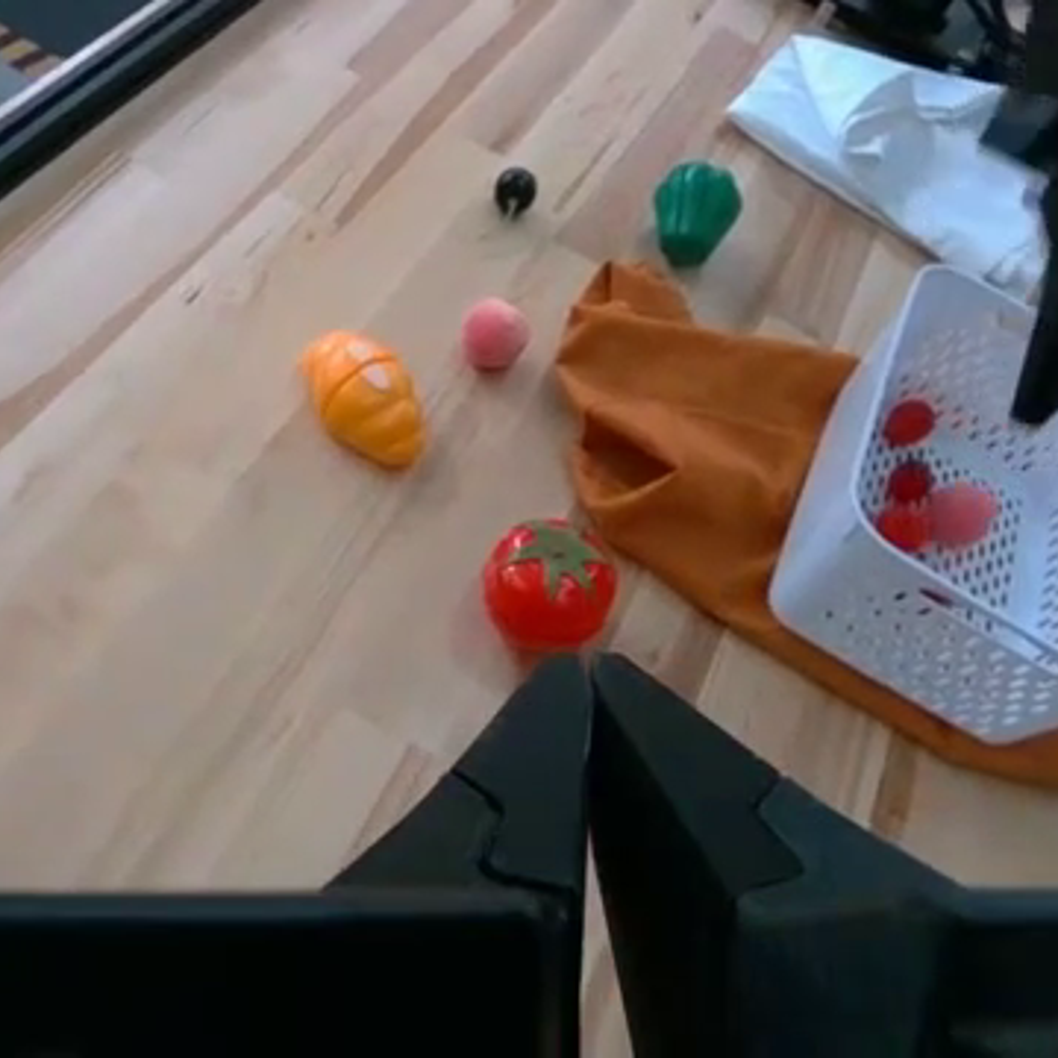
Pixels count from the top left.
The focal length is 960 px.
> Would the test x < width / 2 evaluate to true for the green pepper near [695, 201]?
No.
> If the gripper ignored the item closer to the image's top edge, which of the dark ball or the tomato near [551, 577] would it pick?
The tomato.
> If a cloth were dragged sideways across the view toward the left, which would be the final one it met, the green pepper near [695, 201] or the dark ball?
The dark ball.
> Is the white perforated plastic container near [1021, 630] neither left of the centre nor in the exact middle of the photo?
Yes.
